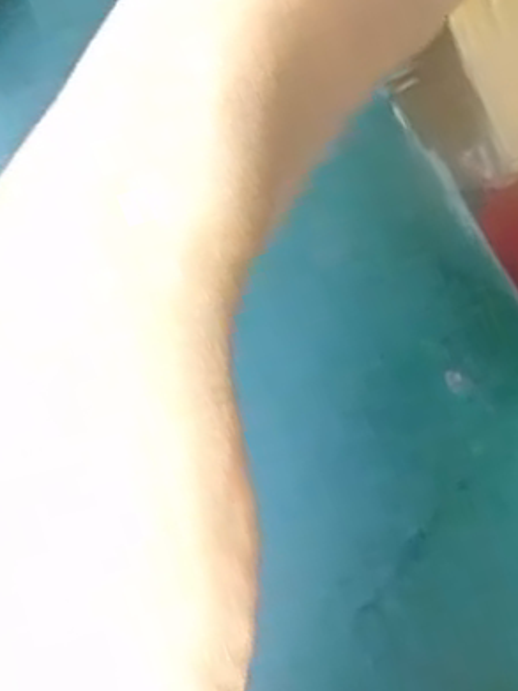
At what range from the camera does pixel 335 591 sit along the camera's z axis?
1.213 ft

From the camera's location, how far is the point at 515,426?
388 mm

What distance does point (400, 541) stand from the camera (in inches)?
14.76

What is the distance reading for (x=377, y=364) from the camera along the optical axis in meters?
0.393

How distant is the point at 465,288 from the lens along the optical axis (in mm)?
405

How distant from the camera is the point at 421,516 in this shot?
377 millimetres

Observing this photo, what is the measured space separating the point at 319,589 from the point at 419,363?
0.256ft

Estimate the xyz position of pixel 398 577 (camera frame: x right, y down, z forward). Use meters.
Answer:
(0.041, 0.068, 0.371)

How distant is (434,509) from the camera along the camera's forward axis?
1.241ft

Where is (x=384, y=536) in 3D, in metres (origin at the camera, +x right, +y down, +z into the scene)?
(0.038, 0.057, 0.375)

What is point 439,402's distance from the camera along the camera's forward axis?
0.391 m

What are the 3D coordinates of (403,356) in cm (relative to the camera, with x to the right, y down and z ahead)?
(4.6, 0.3, 39.5)

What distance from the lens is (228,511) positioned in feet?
0.559
